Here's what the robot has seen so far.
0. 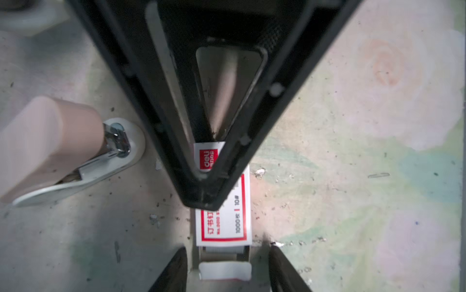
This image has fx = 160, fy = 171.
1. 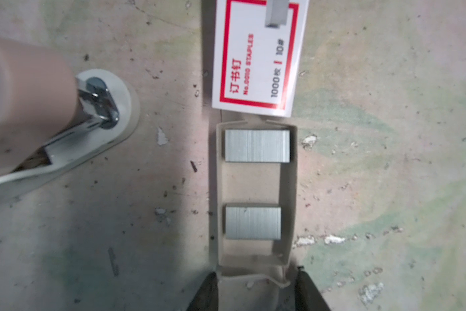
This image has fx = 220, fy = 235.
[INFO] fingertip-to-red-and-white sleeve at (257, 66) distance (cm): 8
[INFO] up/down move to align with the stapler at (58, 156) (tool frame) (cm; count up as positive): +5
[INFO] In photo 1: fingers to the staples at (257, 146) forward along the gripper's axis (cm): 2
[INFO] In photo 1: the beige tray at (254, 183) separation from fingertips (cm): 4
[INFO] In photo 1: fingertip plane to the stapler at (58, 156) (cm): 2
